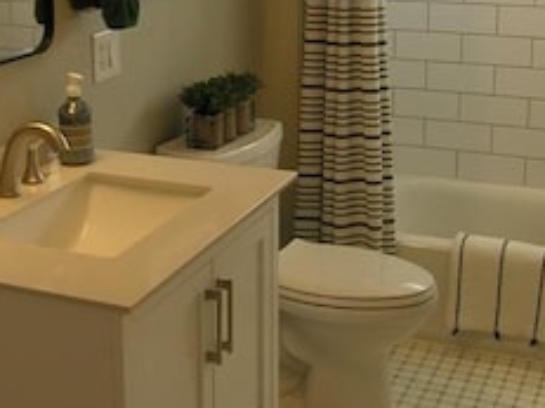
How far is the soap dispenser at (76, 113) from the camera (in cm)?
245.5
